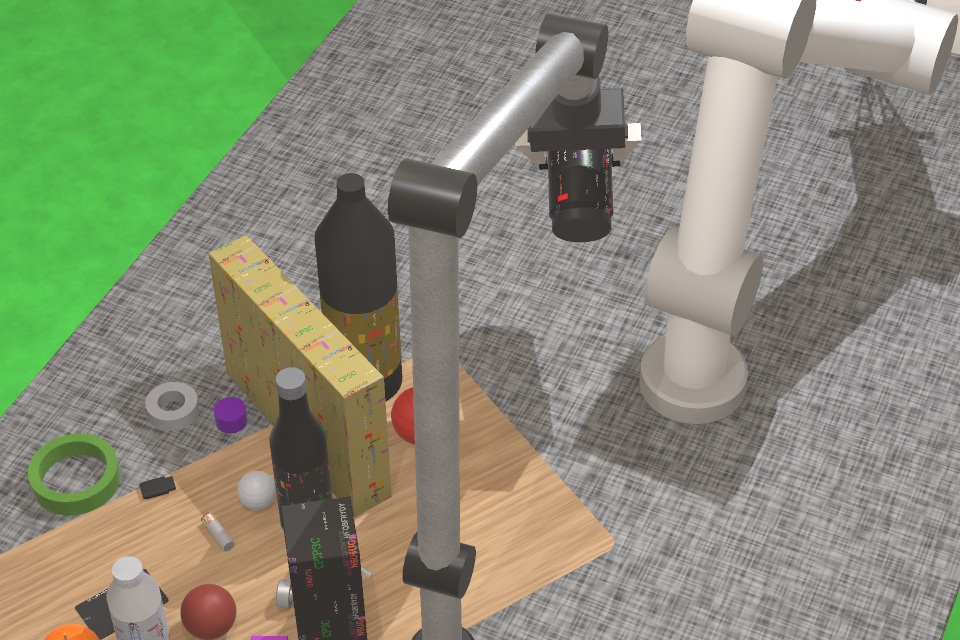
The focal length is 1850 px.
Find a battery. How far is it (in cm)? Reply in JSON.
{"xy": [217, 531], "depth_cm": 202.1}
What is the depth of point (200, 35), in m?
3.961
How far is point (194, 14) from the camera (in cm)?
401.3
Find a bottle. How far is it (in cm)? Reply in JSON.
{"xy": [136, 603], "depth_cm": 184.6}
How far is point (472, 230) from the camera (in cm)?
237.6
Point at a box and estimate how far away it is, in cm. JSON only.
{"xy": [313, 346], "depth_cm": 195.9}
